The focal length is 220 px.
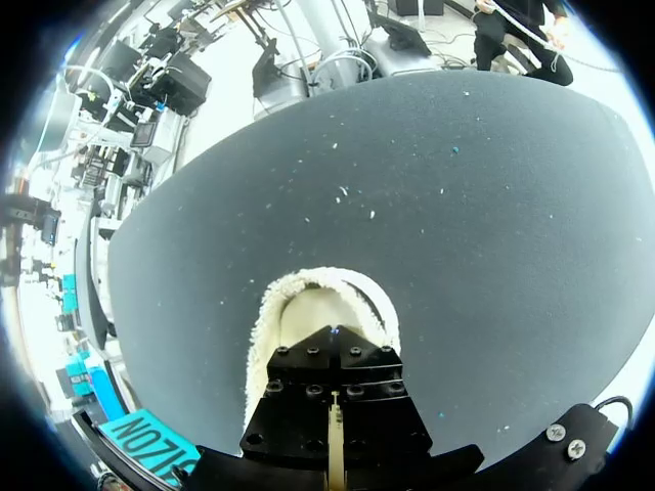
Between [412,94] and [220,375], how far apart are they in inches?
11.97

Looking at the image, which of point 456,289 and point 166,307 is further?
point 166,307

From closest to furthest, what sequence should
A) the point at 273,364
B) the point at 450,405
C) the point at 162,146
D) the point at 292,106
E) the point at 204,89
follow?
the point at 273,364
the point at 450,405
the point at 292,106
the point at 162,146
the point at 204,89

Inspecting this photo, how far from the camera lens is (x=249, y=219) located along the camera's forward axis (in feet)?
0.526

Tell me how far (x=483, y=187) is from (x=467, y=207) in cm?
2.1

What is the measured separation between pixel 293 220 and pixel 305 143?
2.43 inches

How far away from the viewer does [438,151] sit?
12.7 centimetres

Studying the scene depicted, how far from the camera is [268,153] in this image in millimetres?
160

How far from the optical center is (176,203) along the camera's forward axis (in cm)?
19.0

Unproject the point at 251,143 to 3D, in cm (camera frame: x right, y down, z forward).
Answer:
(-7.3, -9.6, 16.6)

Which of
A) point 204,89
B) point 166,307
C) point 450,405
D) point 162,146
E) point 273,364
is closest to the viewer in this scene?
point 273,364

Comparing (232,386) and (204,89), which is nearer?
(232,386)

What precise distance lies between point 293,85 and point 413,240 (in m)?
0.882

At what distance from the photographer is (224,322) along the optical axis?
16.3cm

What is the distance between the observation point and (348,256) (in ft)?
0.457

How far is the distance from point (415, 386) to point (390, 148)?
0.549ft

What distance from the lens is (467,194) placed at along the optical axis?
121 mm

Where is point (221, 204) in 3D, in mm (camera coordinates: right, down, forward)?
(-99, -42, 170)

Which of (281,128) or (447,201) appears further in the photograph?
(281,128)

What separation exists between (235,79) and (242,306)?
1.876m

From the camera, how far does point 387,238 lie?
13.4 cm

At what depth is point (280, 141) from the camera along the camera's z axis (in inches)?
6.21

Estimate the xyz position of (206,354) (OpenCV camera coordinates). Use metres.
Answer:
(-0.126, 0.101, 0.169)
